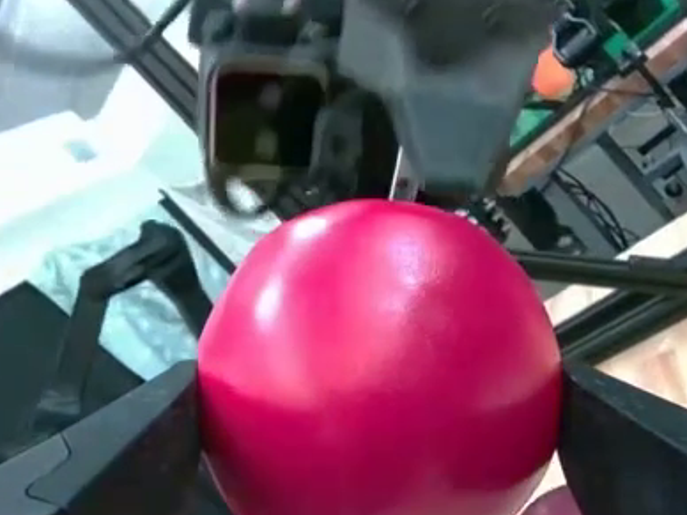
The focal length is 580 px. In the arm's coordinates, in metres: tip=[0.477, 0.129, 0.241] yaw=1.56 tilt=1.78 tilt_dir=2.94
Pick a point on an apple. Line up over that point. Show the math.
Apple: pixel (376, 384)
Where the gripper would land: (392, 391)
Gap right in the image ~ 0.001 m
Gap up in the image ~ -0.024 m
Image right, in the arm's axes = (cos(yaw), sin(yaw)) = (cos(1.56), sin(1.56)) = (0.011, 1.000)
Image up, in the arm's axes = (-sin(yaw), cos(yaw)) = (-1.000, 0.011)
Move = gap right * image right + gap up * image up = 0.001 * (0.011, 1.000) + (-0.024) * (-1.000, 0.011) = (0.024, 0.001) m
New position = tip + move = (0.477, 0.129) + (0.024, 0.001) = (0.501, 0.130) m
Length of the move = sqrt(0.024**2 + 0.001**2) = 0.024 m
Lined up to begin with (within 0.02 m)? 0.024 >= 0.02, so no
